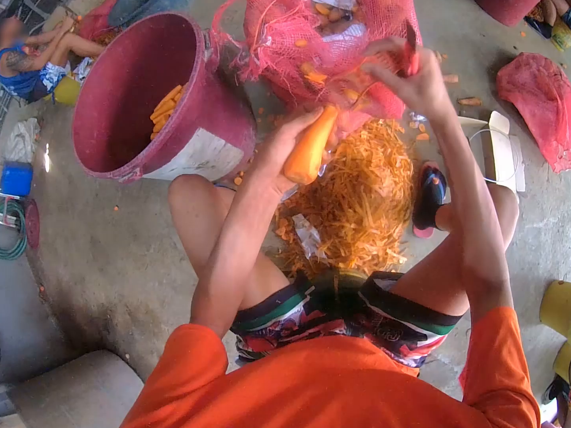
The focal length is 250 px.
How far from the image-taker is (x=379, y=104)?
403 mm

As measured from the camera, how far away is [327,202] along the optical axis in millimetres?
776

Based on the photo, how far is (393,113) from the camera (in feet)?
1.338

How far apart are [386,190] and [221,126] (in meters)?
0.503

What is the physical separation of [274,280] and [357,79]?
0.365 meters

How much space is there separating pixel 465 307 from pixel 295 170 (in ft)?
1.279

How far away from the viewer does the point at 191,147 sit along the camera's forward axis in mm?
518

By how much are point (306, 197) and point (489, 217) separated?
624 millimetres

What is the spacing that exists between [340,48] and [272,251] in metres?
0.709

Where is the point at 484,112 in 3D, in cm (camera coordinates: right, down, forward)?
(83.3, -42.6, 70.1)

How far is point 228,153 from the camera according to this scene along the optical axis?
70.1cm

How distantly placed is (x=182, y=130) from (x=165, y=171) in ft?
0.501

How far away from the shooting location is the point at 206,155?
0.608 metres

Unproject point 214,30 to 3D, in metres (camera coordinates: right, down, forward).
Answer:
(-0.156, -0.400, 0.407)

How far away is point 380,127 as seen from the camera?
80.0cm

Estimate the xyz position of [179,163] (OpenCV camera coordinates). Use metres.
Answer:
(-0.253, -0.119, 0.534)

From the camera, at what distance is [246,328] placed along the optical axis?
40.8cm

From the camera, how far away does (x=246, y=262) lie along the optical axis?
34.5 centimetres

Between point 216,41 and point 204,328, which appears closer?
point 204,328
